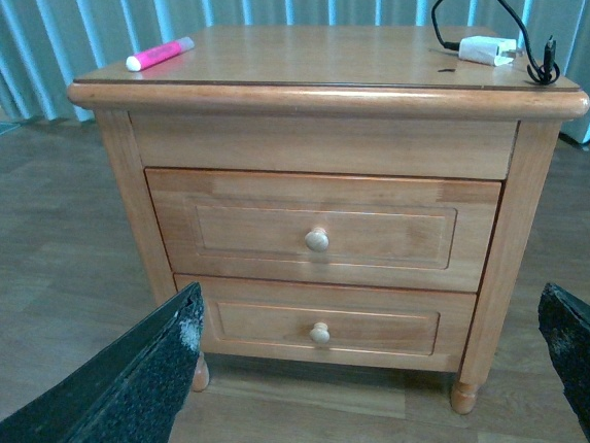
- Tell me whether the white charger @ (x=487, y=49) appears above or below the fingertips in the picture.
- Above.
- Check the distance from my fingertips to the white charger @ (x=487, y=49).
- 0.392 m.
